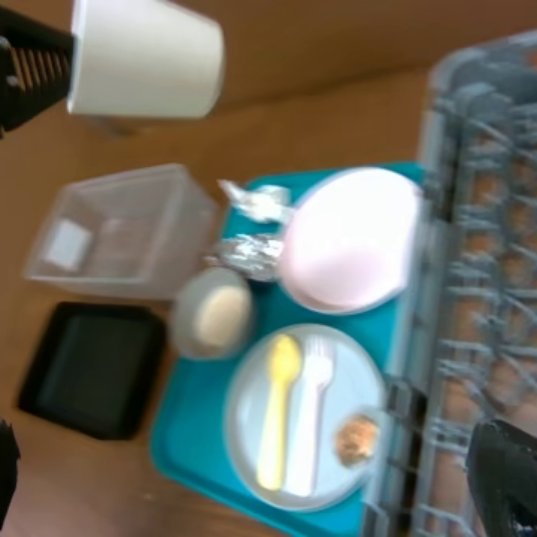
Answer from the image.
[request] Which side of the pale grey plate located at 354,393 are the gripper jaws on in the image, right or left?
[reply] left
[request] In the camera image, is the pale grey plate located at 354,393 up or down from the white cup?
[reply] down
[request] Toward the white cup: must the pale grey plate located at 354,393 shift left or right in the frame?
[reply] left
